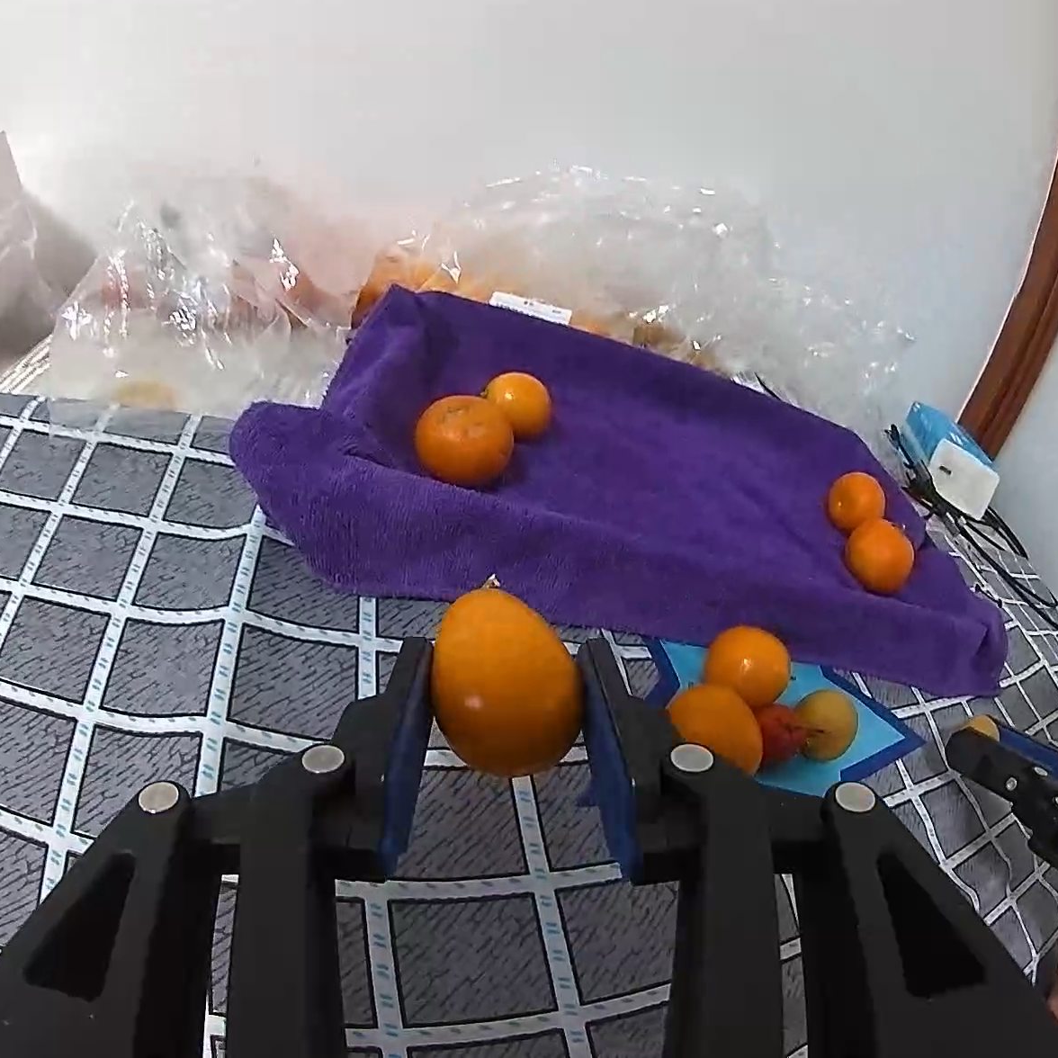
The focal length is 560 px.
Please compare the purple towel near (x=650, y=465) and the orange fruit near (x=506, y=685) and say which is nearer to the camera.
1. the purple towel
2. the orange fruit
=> 2
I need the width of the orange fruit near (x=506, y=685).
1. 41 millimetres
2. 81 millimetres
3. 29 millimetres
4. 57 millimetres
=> 3
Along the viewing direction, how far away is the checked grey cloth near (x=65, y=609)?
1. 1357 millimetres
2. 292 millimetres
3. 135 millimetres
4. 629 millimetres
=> 3
